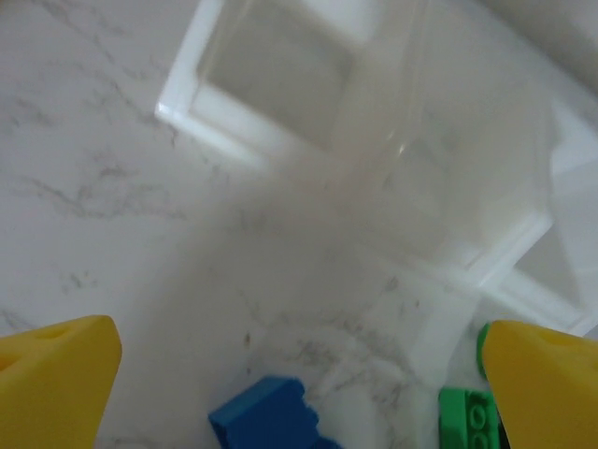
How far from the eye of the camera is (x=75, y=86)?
0.206m

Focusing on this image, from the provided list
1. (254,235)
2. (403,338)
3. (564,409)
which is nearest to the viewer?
(564,409)

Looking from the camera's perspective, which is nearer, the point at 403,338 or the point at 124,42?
the point at 124,42

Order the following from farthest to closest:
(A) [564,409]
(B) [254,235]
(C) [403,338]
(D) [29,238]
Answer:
(C) [403,338], (B) [254,235], (D) [29,238], (A) [564,409]

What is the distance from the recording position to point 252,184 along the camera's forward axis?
240 millimetres

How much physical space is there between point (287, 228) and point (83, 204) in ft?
0.387

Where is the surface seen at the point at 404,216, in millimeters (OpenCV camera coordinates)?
(68, -4, 235)

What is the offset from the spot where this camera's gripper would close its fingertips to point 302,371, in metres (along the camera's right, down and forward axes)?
(0.002, 0.058, 0.121)

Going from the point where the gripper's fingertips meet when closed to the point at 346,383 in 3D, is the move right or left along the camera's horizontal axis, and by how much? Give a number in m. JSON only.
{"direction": "right", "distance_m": 0.029}

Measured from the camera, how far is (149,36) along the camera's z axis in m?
0.238

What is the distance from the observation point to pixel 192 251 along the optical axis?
0.208 metres

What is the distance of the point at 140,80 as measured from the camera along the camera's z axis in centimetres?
22.5

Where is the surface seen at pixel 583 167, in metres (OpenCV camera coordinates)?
(0.297, -0.057, 0.377)

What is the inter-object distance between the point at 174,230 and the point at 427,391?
20.2 centimetres

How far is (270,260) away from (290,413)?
0.088 m

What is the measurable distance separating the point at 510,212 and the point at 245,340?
0.251 metres

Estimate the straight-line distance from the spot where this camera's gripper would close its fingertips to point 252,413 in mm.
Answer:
96

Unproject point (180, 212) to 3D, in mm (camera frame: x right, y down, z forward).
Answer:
(-68, -6, 212)

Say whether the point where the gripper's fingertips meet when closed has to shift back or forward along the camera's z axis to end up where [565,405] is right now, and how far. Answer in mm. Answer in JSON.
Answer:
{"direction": "back", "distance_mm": 28}

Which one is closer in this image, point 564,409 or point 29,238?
point 564,409

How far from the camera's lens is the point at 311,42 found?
30.7cm

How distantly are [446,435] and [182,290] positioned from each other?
19.5 centimetres

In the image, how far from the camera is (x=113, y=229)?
7.55 inches

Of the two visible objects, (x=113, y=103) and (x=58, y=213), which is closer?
(x=58, y=213)

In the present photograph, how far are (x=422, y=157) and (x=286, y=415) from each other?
0.245 meters

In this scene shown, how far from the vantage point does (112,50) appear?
0.732 feet

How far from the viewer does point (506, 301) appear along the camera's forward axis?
319 millimetres
